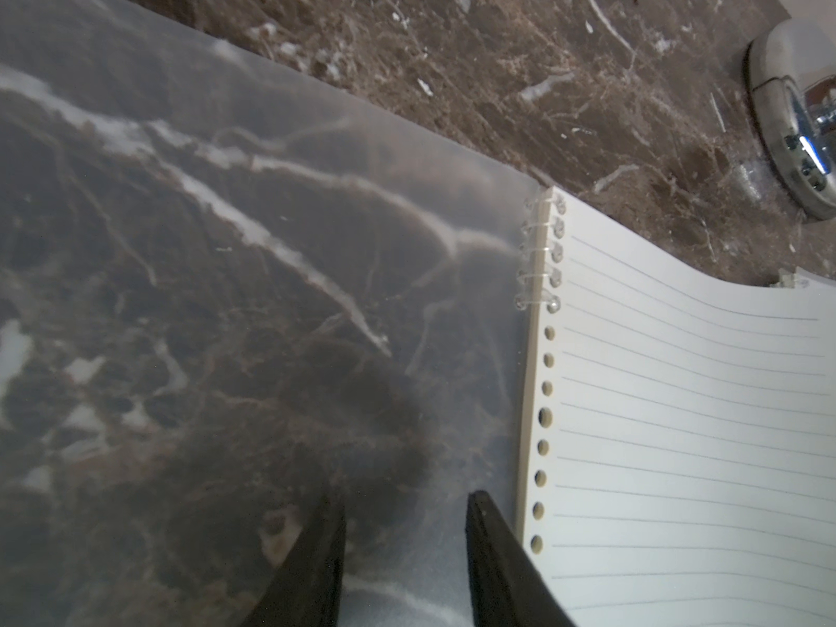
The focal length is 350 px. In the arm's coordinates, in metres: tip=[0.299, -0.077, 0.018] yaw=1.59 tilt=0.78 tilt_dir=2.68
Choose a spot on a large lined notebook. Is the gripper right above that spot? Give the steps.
Large lined notebook: pixel (701, 510)
Going straight down, the gripper lands at: (388, 500)
Error right in the picture ≈ 0.151 m
Error up in the picture ≈ -0.020 m
Picture right, in the arm's axes = (cos(yaw), sin(yaw)) = (cos(1.59), sin(1.59)) = (-0.019, 1.000)
Picture up, in the arm's axes = (-sin(yaw), cos(yaw)) = (-1.000, -0.019)
Move = error right · picture right + error up · picture up = 0.151 · (-0.019, 1.000) + (-0.020) · (-1.000, -0.019) = (0.017, 0.151) m
Target = tip + move = (0.299, -0.077) + (0.017, 0.151) = (0.316, 0.074) m
Distance to move = √(0.017² + 0.151²) = 0.152 m
Lined up (within 0.02 m)? 0.152 ≥ 0.02, so no
